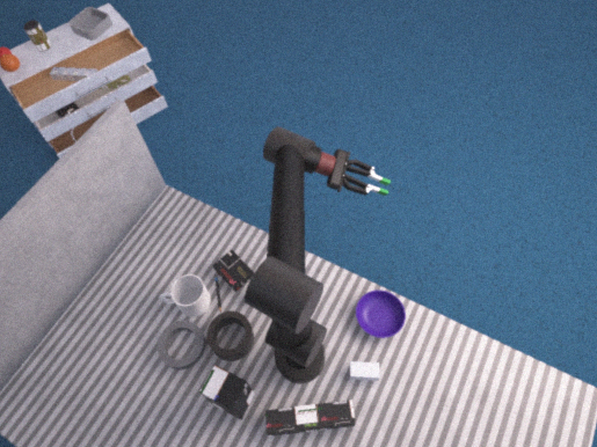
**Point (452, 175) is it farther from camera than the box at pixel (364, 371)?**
Yes.

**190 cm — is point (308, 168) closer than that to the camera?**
Yes.

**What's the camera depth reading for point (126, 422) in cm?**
Approximately 112.9 cm.

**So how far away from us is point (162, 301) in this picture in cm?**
The depth is 122.8 cm.

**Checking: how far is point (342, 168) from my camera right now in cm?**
Around 119.0 cm.

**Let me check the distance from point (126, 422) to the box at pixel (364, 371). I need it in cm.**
~54.4 cm

